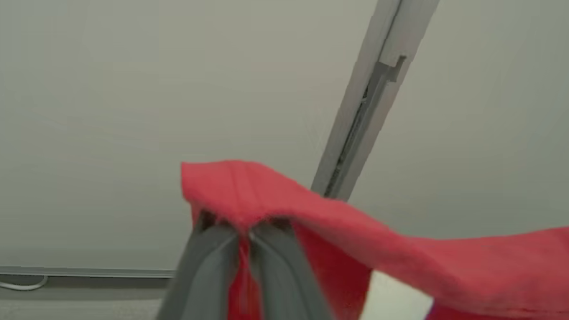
Operator: Please compare pixel column 532, row 29 and pixel column 506, row 178 and say which is nearer to the camera.
Robot: Pixel column 532, row 29 is nearer.
Operator: I want to know how far pixel column 422, row 6 is from the camera.
Robot: About 432 millimetres from the camera.
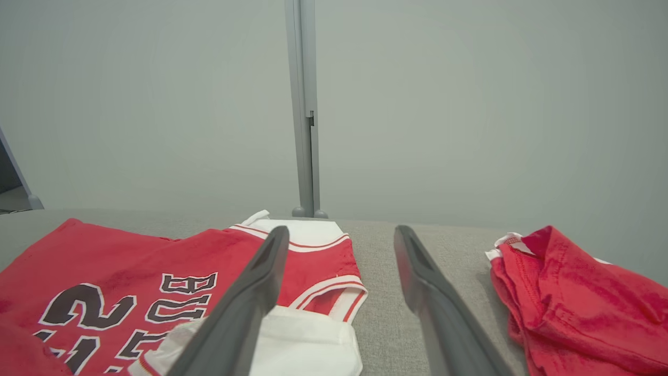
Operator: I want to know how far the post at column 299, row 103 is from the camera.
Robot: About 664 millimetres from the camera.
